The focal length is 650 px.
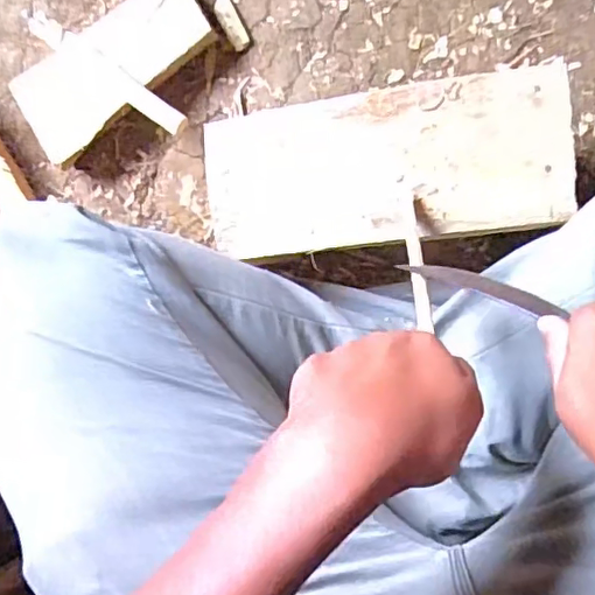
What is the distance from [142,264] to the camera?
44.0 cm

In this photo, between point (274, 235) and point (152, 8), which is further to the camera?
point (152, 8)

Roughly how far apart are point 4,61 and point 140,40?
0.163 m

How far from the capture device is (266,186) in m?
0.519

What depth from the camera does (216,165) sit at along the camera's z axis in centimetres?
52.2

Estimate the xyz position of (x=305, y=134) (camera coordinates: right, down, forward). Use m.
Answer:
(0.006, -0.128, 0.515)

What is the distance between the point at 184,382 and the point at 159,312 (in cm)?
5.1

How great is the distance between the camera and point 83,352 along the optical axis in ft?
1.334

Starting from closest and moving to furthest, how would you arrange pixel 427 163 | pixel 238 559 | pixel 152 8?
1. pixel 238 559
2. pixel 427 163
3. pixel 152 8

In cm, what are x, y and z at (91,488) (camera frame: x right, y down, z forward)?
(-12.4, 11.5, 38.9)

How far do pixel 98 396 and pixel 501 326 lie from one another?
27.5 centimetres

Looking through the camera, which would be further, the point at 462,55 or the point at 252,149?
the point at 462,55

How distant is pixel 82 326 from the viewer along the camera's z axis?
0.412 meters

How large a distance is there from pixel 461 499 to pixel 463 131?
274 mm

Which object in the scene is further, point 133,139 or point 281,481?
point 133,139

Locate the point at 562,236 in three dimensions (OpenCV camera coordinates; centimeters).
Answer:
(18.5, -4.3, 45.9)

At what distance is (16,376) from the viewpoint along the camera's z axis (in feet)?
1.322

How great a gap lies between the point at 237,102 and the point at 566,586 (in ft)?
1.616

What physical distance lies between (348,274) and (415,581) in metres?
0.304

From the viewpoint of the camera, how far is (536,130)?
0.477 m

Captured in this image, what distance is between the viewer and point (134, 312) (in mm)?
426

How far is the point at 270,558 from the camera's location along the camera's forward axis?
246 millimetres

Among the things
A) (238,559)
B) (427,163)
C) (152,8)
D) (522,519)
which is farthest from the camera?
(152,8)
